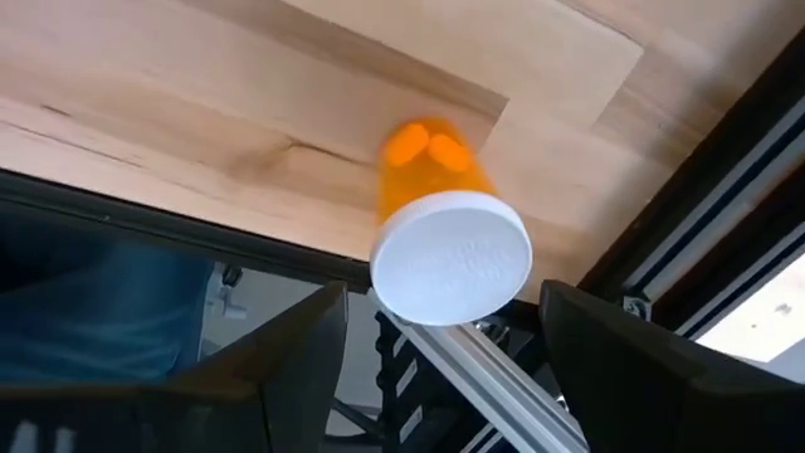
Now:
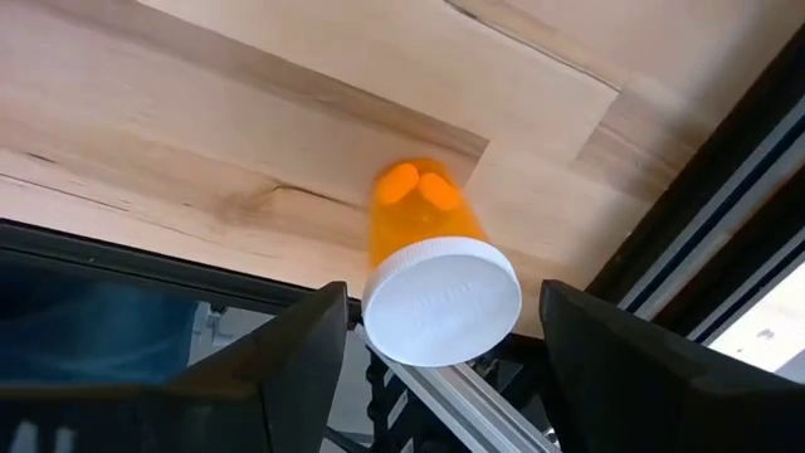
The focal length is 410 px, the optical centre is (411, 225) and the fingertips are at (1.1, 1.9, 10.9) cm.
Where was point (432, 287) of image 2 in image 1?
[441, 242]
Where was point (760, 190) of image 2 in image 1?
[788, 158]
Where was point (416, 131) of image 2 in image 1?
[433, 88]
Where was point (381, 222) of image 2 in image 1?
[391, 181]
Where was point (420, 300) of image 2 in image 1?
[429, 256]
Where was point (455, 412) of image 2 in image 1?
[467, 375]
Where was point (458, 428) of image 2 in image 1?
[470, 392]
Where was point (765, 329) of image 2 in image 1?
[783, 303]
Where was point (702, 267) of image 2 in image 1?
[722, 237]
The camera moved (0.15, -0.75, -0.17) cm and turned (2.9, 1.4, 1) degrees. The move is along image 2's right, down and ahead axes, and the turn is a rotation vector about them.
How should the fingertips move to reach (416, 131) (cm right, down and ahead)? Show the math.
Match in image 1: (433, 88)
Lens distortion: small
Without the rotation = (433, 88) rotated by (-2.9, -1.4, -1) degrees = (421, 111)
Shift in y = 111 - 131 = -20 px
Pixels from centre = 111 - 225 = -114 px
Depth = (focal length * move down - pixels from centre * move ahead) / shift = (410 * (-0.75) - (-114) * (-0.17)) / (-20) = (-307.5 - 19.38) / (-20) = -326.88 / (-20) = 16.3 cm
Right of the camera = (x - centre x) * depth / focal length = (416 - 411) * 16.3 / 410 = 0.2 cm
Down from the camera = (y - centre y) * depth / focal length = (131 - 225) * 16.3 / 410 = -3.7 cm
From the fingertips = (right, down, depth) - fingertips = (0.2, -3.7, 16.3) - (1.1, 1.9, 10.9) = (-0.9, -5.6, 5.4) cm
Would the fingertips close on that exact spot? no
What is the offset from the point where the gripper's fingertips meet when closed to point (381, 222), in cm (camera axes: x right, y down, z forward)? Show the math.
Match in image 1: (391, 181)
Lens distortion: small
Without the rotation = (391, 181) rotated by (-2.9, -1.4, -1) degrees = (380, 202)
Shift in y = 202 - 222 = -20 px
Pixels from centre = 202 - 225 = -23 px
Depth = (focal length * move down - pixels from centre * move ahead) / shift = (410 * (-0.75) - (-23) * (-0.17)) / (-20) = (-307.5 - 3.91) / (-20) = -311.41 / (-20) = 15.6 cm
Right of the camera = (x - centre x) * depth / focal length = (381 - 411) * 15.6 / 410 = -1.1 cm
Down from the camera = (y - centre y) * depth / focal length = (222 - 225) * 15.6 / 410 = -0.1 cm
From the fingertips = (right, down, depth) - fingertips = (-1.1, -0.1, 15.6) - (1.1, 1.9, 10.9) = (-2.2, -2.0, 4.7) cm
Would the fingertips close on that exact spot? no
